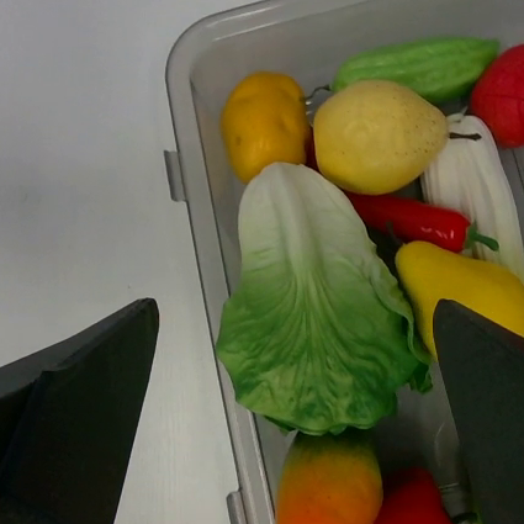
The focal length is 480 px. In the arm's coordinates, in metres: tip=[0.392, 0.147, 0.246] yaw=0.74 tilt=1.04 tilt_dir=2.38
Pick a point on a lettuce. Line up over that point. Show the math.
Lettuce: pixel (319, 307)
Where the gripper would land: (321, 319)
Offset right in the image ≈ 0.000 m
Offset up in the image ≈ 0.007 m
Image right, in the arm's axes = (cos(yaw), sin(yaw)) = (cos(0.74), sin(0.74)) = (0.738, 0.674)
Image up, in the arm's axes = (-sin(yaw), cos(yaw)) = (-0.674, 0.738)
Move = offset right · image right + offset up · image up = 0.000 · (0.738, 0.674) + 0.007 · (-0.674, 0.738) = (-0.005, 0.005) m
Target = tip + move = (0.392, 0.147) + (-0.005, 0.005) = (0.387, 0.152) m
Distance to move = √((-0.005)² + 0.005²) = 0.007 m
Already lined up (within 0.02 m)? 0.007 < 0.02, so yes
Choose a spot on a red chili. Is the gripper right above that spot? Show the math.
Red chili: pixel (413, 221)
Where the gripper would land: (321, 319)
Offset right in the image ≈ 0.059 m
Offset up in the image ≈ 0.065 m
Image right, in the arm's axes = (cos(yaw), sin(yaw)) = (cos(0.74), sin(0.74)) = (0.738, 0.674)
Image up, in the arm's axes = (-sin(yaw), cos(yaw)) = (-0.674, 0.738)
Move = offset right · image right + offset up · image up = 0.059 · (0.738, 0.674) + 0.065 · (-0.674, 0.738) = (0.000, 0.088) m
Target = tip + move = (0.392, 0.147) + (0.000, 0.088) = (0.392, 0.235) m
Distance to move = √(0.000² + 0.088²) = 0.088 m
Lined up (within 0.02 m)? 0.088 ≥ 0.02, so no
